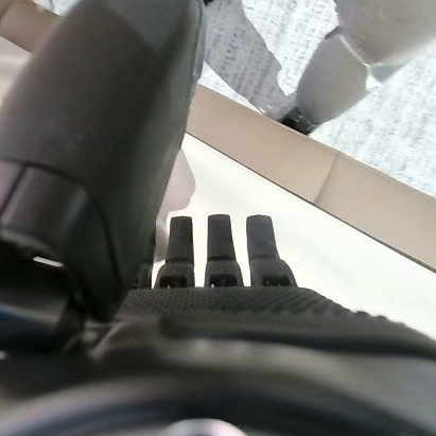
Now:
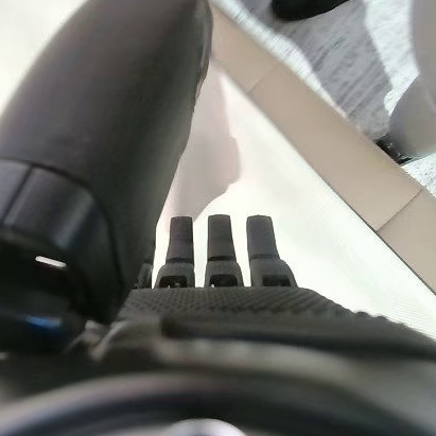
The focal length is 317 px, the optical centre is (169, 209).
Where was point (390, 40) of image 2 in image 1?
[261, 27]
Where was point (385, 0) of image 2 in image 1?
out of view
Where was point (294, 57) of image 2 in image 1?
hidden
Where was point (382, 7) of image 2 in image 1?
out of view
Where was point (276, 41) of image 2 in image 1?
hidden
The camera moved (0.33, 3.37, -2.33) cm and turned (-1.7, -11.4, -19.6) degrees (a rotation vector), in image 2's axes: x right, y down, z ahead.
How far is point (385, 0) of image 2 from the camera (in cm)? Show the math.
In image 1: out of view, so can't triangulate
Depth ≈ 55.1 cm
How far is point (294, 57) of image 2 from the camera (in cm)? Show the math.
In image 1: hidden, so can't triangulate
Depth ≈ 61.2 cm
